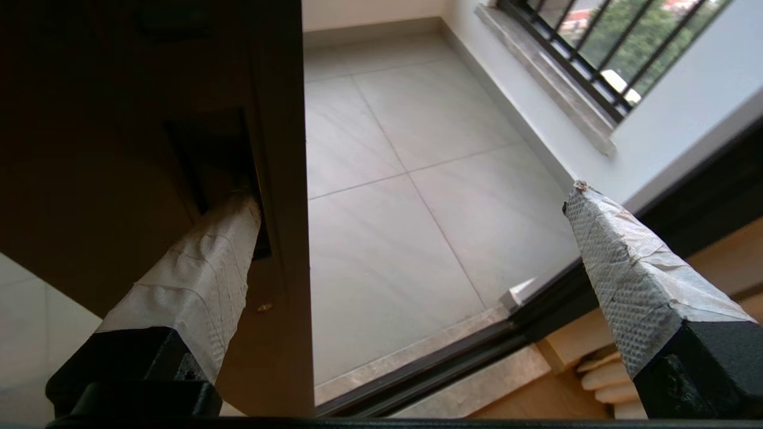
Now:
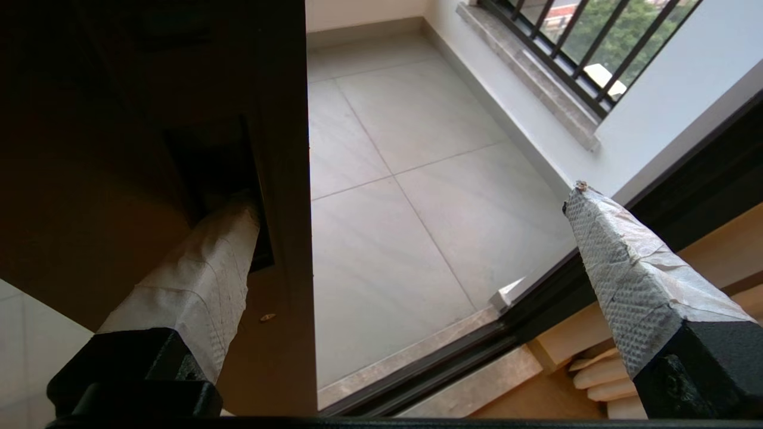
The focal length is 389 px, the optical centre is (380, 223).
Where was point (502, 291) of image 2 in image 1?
[512, 290]
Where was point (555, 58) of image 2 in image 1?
[573, 62]
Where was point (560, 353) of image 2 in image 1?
[568, 353]
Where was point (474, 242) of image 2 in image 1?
[485, 242]
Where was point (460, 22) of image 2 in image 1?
[478, 23]
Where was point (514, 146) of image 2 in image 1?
[528, 148]
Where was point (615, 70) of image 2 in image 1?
[630, 76]
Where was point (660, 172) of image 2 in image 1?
[680, 176]
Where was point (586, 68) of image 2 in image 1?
[603, 73]
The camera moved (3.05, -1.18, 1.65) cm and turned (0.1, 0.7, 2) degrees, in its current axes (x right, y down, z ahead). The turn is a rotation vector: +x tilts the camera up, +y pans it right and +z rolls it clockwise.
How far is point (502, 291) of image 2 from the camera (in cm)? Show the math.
Same point in image 1: (512, 290)
Lens distortion: small
Corrected for the turn = (512, 290) rotated by (-0.1, -0.7, -2) degrees = (509, 286)
Disparity in x = 509 - 502 = 7 px, too small to triangulate
Depth ≈ 119.9 cm
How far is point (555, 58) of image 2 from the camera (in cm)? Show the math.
Same point in image 1: (573, 62)
Lens distortion: small
Corrected for the turn = (573, 62) rotated by (-0.1, -0.7, -2) degrees = (561, 57)
Disparity in x = 561 - 555 = 6 px, too small to triangulate
Depth ≈ 147.8 cm
